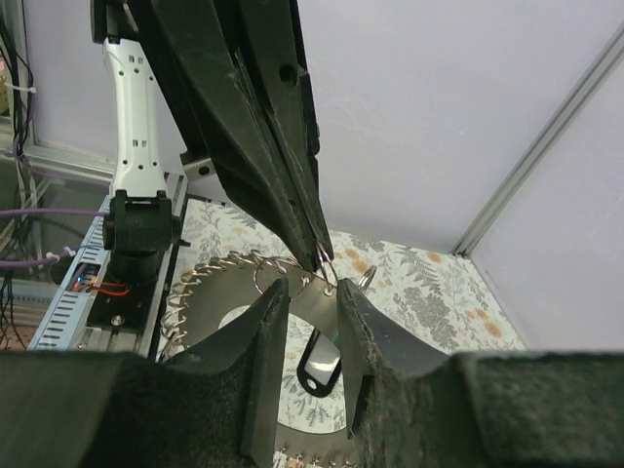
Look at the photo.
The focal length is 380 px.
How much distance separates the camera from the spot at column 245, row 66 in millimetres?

159 millimeters

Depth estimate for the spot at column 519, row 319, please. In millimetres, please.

842 millimeters

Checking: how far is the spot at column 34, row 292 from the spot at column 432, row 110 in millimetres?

757 millimeters

